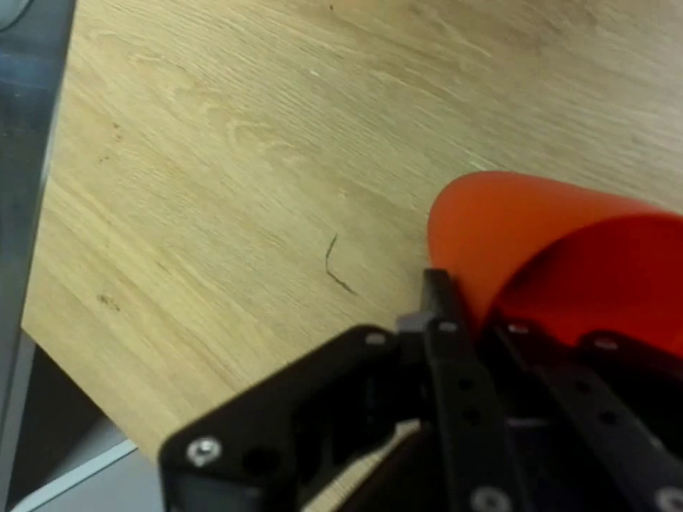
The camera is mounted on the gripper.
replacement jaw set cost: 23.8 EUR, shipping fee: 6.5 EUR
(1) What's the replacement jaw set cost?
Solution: The replacement jaw set costs 23.8 EUR.
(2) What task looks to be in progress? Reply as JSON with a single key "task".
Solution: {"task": "gripping or handling an orange-red cup on a wooden surface"}
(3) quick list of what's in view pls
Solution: black gripper, orange-red cup, wood-grain surface
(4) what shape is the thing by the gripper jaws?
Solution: It's a hollow, rounded cup shape with an open end.
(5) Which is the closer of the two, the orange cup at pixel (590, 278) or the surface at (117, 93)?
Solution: orange cup at pixel (590, 278)
